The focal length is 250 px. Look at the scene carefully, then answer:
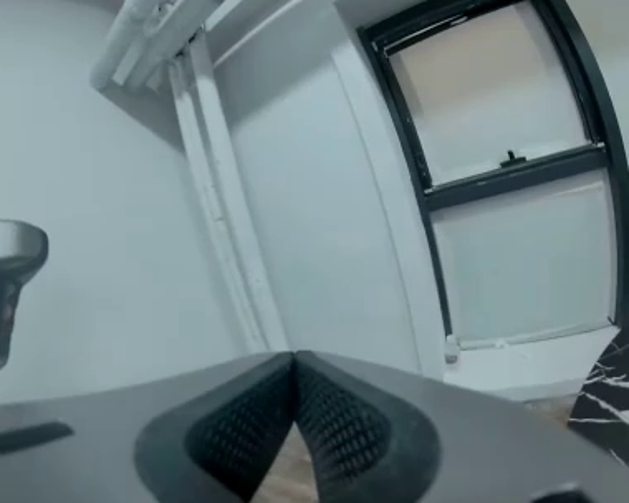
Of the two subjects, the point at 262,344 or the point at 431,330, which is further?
the point at 262,344

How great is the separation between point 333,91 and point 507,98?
777 mm

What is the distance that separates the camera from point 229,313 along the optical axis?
1.452 metres

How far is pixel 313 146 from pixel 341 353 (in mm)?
982

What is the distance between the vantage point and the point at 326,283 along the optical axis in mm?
1146

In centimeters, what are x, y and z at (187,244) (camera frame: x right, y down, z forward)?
(-69.9, -3.3, 128.5)

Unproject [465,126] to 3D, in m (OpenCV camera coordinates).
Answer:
(0.691, -0.545, 0.963)

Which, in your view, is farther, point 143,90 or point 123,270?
point 143,90

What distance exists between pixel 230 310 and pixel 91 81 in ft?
5.013

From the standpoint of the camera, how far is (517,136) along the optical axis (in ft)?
2.863

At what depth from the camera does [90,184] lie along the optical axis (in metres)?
0.872

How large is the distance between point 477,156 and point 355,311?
0.891 meters

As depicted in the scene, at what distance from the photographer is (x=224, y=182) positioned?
3.201ft

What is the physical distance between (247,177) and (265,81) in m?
0.475

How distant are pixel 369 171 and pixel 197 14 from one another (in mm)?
1001

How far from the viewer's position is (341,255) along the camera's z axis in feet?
3.515

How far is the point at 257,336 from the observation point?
1163 mm

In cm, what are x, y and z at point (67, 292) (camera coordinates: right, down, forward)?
(-99.7, 19.1, 75.0)

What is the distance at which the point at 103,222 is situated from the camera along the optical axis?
916 mm

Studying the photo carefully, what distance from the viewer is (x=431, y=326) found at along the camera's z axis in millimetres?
962

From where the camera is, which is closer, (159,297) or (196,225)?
(159,297)
